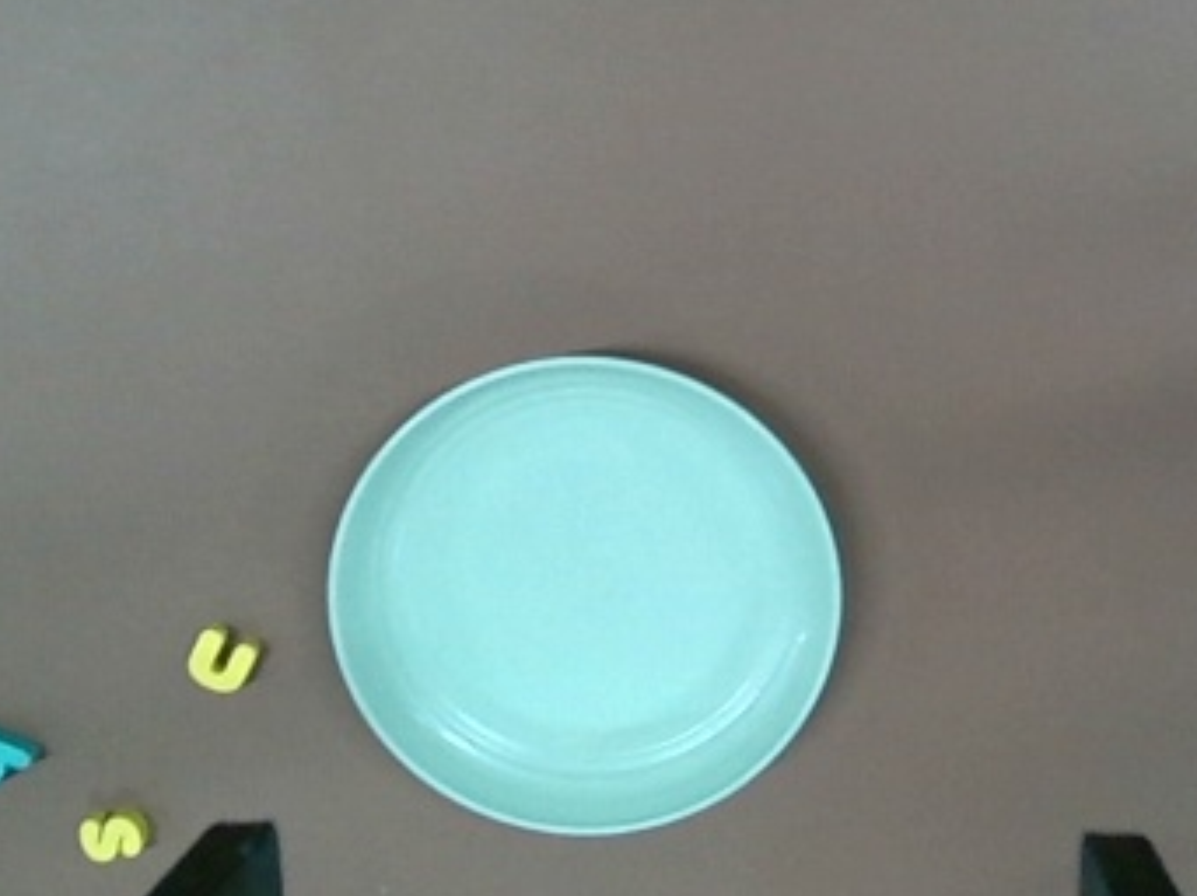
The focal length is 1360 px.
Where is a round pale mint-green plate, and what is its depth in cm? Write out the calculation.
Position in the image: (582, 565)
Endpoints: (330, 596), (838, 596)
Span in the image = 838 − 330 = 508 px
Real span ≈ 19.7 cm
Distance = focal length × real span ÷ span in the image = 1360 × 19.7 ÷ 508 = 52.7 cm
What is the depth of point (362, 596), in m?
0.530
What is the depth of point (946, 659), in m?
0.565
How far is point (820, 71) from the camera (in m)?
0.510
